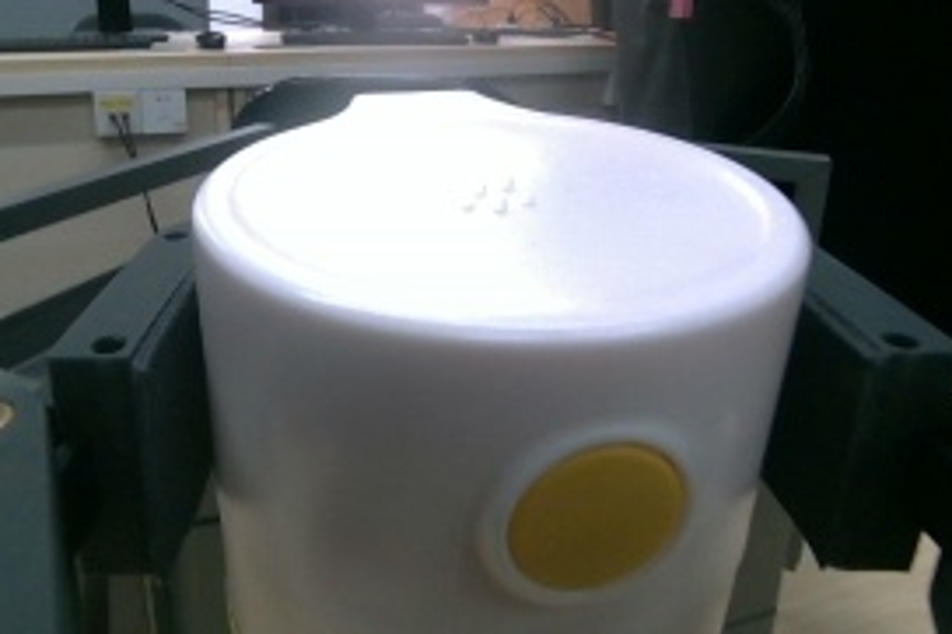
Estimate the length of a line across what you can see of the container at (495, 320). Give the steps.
Actual span ≈ 5.3 cm
Edges: (208, 362), (785, 362)
Apparent span = 785 − 208 = 577 px
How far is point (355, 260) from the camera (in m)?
0.065
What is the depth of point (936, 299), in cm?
134.5
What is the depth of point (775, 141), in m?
1.499
